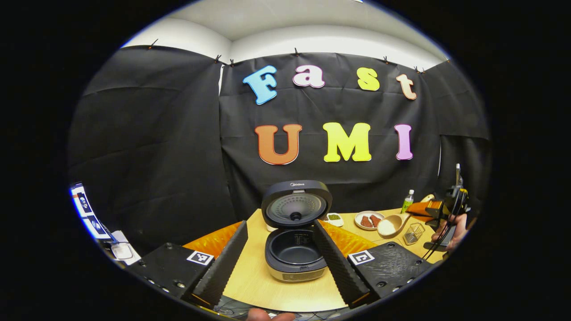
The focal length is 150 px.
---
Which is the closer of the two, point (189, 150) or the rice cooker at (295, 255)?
the rice cooker at (295, 255)
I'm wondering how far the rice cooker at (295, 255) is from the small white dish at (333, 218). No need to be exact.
38 cm
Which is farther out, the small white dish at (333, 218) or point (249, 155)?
point (249, 155)
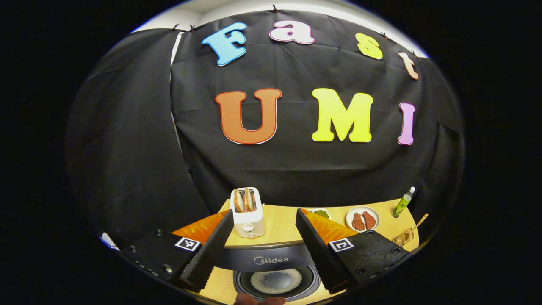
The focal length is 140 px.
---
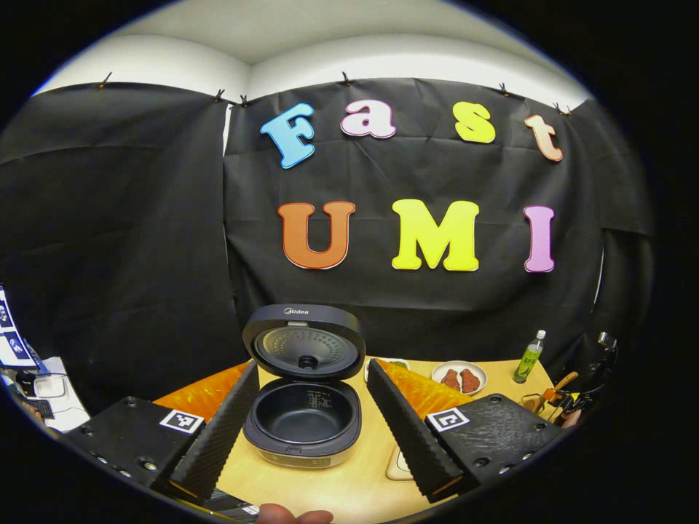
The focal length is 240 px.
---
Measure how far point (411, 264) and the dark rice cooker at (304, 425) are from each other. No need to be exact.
70 cm
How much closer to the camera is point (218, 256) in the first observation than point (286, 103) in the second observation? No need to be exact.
50 cm
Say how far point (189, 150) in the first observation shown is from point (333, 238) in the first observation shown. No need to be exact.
87 cm
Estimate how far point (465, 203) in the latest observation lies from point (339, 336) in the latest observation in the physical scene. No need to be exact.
74 cm
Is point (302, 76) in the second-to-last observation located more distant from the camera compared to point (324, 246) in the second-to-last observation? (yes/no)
yes
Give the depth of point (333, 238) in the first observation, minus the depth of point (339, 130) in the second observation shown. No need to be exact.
-48 cm
